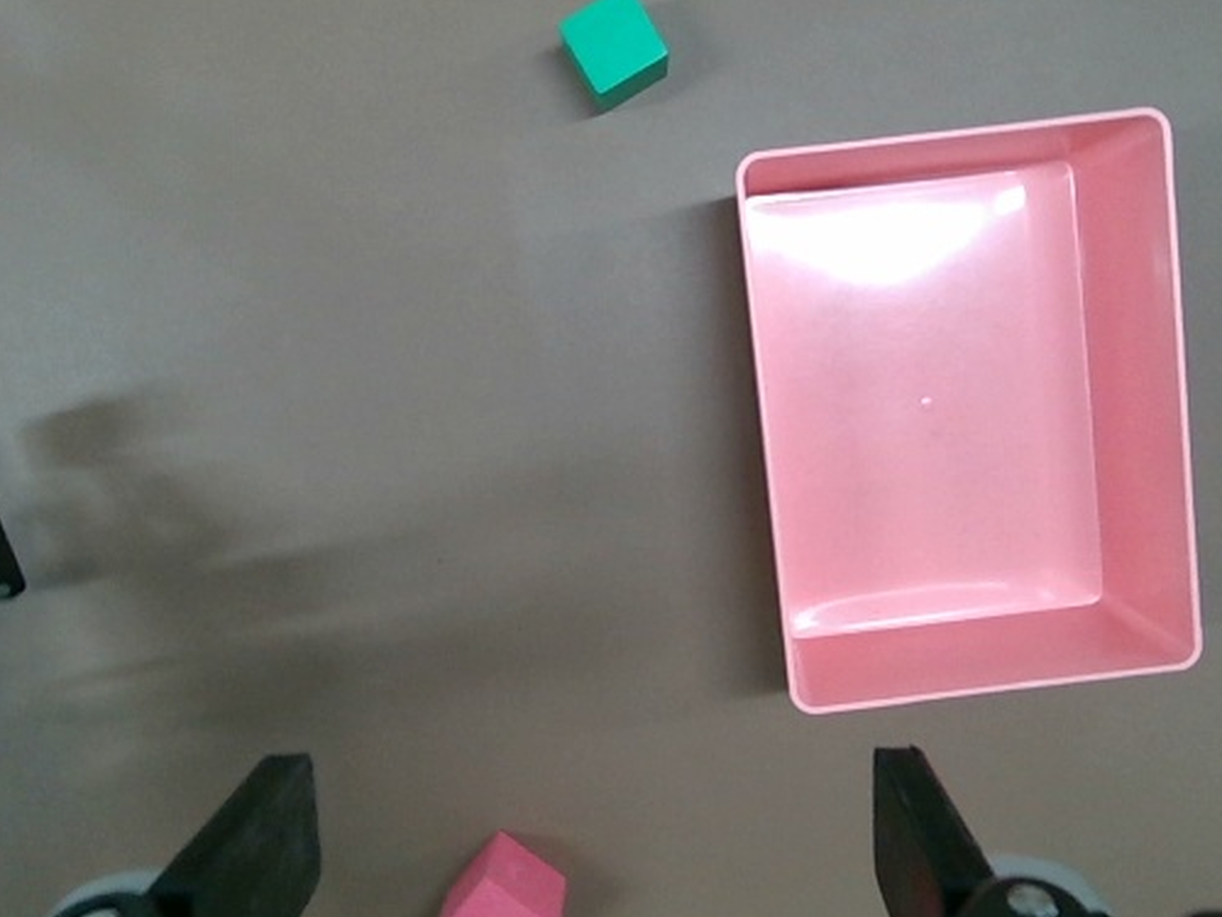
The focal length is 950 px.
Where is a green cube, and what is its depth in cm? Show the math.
Pixel: (612, 37)
Edges: (589, 3), (640, 89)
Size in the image = √((640 - 589)² + (89 - 3)²) = 100 px
Physical size ≈ 5.7 cm
Distance = focal length · physical size / size in the image = 950 · 5.7 / 100 = 54.1 cm
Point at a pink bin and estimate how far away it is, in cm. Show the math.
Pixel: (964, 292)
Edges: (762, 434), (1183, 390)
Size in the image = √((1183 - 762)² + (434 - 390)²) = 423 px
Physical size ≈ 25.2 cm
Distance = focal length · physical size / size in the image = 950 · 25.2 / 423 = 56.6 cm
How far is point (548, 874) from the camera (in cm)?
65.4
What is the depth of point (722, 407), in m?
0.627
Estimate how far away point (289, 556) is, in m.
0.637
